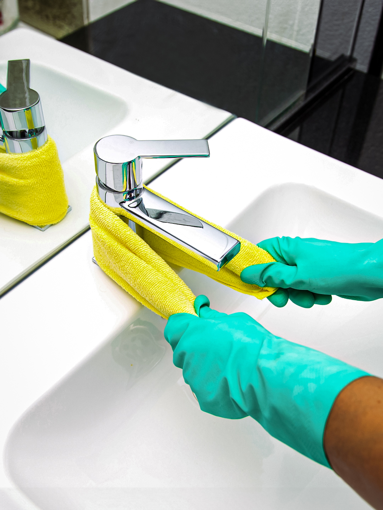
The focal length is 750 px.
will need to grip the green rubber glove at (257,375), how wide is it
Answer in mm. I'd estimate 90mm.
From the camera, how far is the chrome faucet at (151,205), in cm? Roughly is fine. Approximately 82cm.
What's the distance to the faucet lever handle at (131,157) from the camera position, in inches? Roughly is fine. Roughly 31in.
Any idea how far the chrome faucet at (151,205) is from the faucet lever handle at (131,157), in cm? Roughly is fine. ~6cm
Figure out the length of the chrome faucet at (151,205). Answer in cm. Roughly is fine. About 19cm.
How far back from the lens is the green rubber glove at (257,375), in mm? About 728mm.
